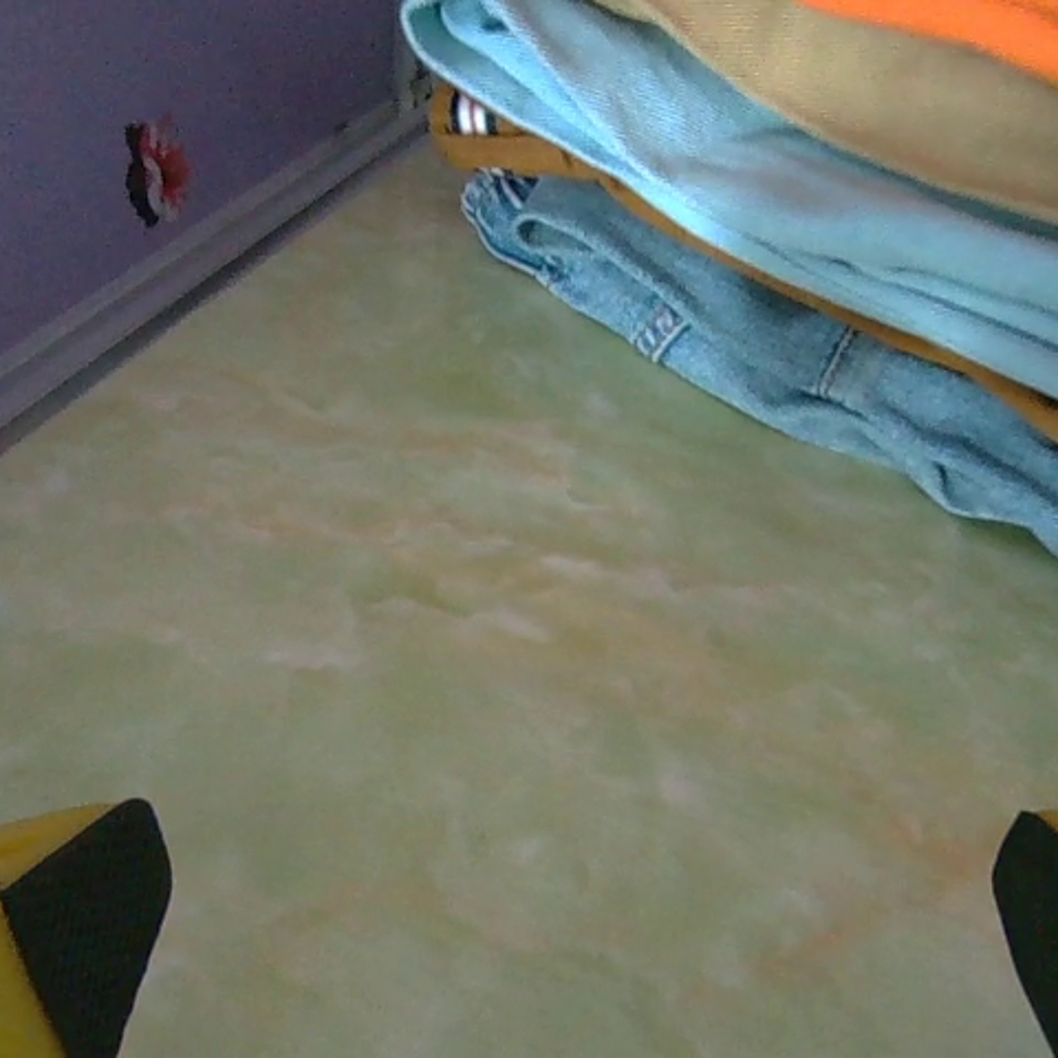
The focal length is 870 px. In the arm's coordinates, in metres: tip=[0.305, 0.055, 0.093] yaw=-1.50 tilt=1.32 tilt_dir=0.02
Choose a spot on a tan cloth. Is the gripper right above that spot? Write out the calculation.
Tan cloth: at (970, 122)
Where the gripper would land: (501, 1027)
Gap right in the picture ~ 0.087 m
Gap up in the picture ~ 0.168 m
Picture right, in the arm's axes = (cos(yaw), sin(yaw)) = (cos(-1.50), sin(-1.50)) = (0.071, -0.997)
Picture up, in the arm's axes = (-sin(yaw), cos(yaw)) = (0.997, 0.071)
Move = gap right * picture right + gap up * picture up = 0.087 * (0.071, -0.997) + 0.168 * (0.997, 0.071) = (0.174, -0.075) m
Goal = tip + move = (0.305, 0.055) + (0.174, -0.075) = (0.479, -0.020) m
Distance to move = sqrt(0.174**2 + (-0.075)**2) = 0.189 m
Lined up (within 0.02 m)? 0.189 >= 0.02, so no
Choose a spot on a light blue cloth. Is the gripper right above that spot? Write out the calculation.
Light blue cloth: at (904, 243)
Where the gripper would land: (501, 1027)
Gap right in the picture ~ 0.083 m
Gap up in the picture ~ 0.166 m
Picture right, in the arm's axes = (cos(yaw), sin(yaw)) = (cos(-1.50), sin(-1.50)) = (0.071, -0.997)
Picture up, in the arm's axes = (-sin(yaw), cos(yaw)) = (0.997, 0.071)
Move = gap right * picture right + gap up * picture up = 0.083 * (0.071, -0.997) + 0.166 * (0.997, 0.071) = (0.171, -0.071) m
Goal = tip + move = (0.305, 0.055) + (0.171, -0.071) = (0.476, -0.016) m
Distance to move = sqrt(0.171**2 + (-0.071)**2) = 0.185 m
Lined up (within 0.02 m)? 0.185 >= 0.02, so no
